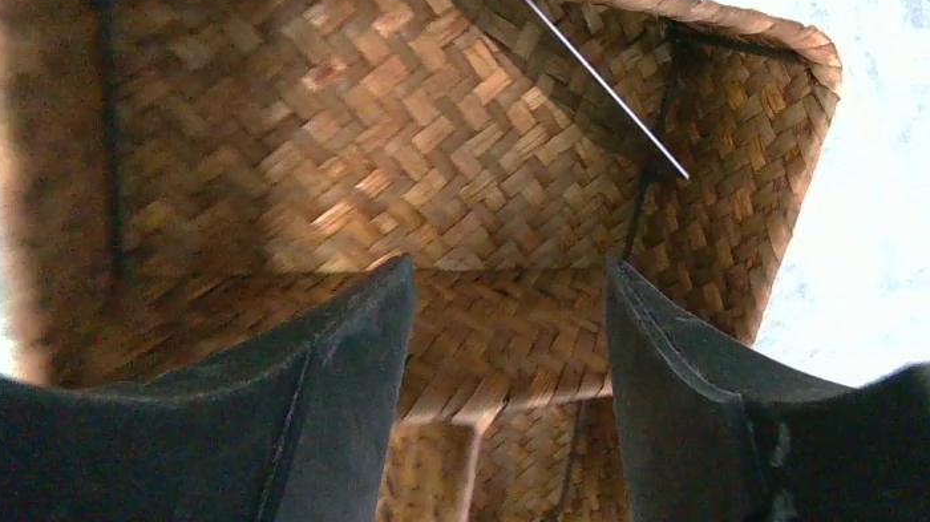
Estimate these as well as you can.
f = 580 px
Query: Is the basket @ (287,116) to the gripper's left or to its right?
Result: left
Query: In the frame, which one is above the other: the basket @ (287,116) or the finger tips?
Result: the basket @ (287,116)
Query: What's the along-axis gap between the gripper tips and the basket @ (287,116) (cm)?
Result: 5
